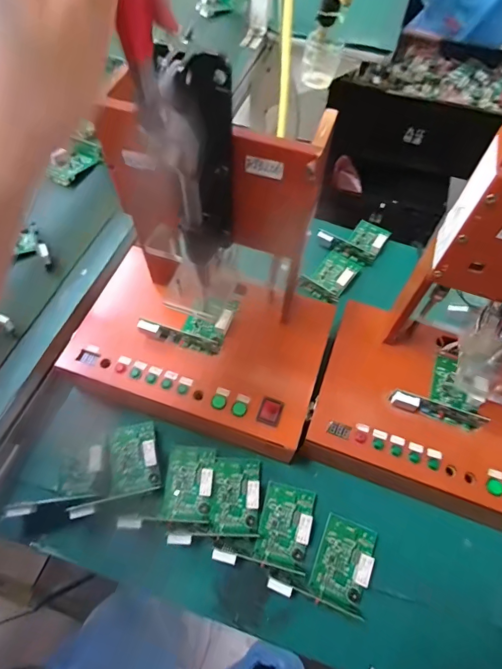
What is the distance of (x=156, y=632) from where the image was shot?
53.3cm

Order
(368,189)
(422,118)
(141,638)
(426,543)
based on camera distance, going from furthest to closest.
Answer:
1. (368,189)
2. (422,118)
3. (141,638)
4. (426,543)

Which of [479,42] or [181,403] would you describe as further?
[479,42]

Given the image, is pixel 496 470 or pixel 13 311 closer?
pixel 496 470

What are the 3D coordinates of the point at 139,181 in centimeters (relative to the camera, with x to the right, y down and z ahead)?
(-11.2, -15.4, 39.1)

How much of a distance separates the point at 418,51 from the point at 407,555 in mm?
1500

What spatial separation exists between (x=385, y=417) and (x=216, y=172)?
1.035 feet

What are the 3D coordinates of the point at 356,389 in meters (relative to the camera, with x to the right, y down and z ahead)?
(0.125, 0.065, 0.461)

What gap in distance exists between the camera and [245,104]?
3.429 feet

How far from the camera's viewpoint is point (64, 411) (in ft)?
1.707

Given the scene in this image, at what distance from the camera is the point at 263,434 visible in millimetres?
434

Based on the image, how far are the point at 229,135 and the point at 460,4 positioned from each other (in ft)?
4.938

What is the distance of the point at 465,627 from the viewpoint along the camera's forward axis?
0.415m

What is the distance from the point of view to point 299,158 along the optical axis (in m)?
0.295

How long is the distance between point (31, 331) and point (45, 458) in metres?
0.167

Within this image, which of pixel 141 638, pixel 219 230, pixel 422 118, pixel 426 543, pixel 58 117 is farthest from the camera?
pixel 422 118

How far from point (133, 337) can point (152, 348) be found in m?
0.028

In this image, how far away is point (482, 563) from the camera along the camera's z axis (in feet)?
1.407

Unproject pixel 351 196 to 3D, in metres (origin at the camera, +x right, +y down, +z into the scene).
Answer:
(0.338, -0.467, 1.311)

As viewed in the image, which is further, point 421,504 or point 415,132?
point 415,132

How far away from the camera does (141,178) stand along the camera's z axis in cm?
39.0

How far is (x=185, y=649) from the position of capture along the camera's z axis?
0.522m

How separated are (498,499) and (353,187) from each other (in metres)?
1.115
